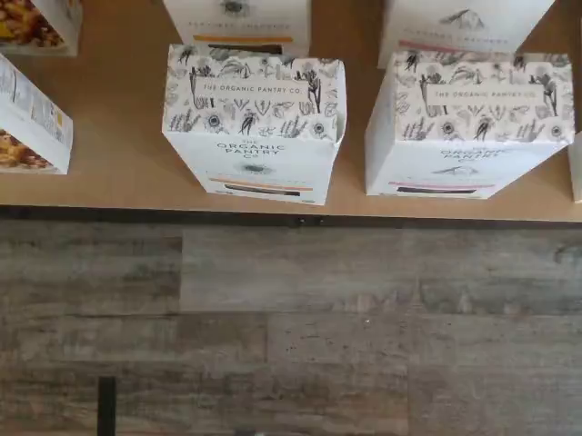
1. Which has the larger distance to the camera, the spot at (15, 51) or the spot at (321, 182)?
spot at (15, 51)
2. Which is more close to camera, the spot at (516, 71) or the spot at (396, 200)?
spot at (516, 71)
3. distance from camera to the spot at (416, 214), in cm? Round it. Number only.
55
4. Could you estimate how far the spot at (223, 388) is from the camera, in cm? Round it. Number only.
58
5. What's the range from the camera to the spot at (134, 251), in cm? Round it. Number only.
61
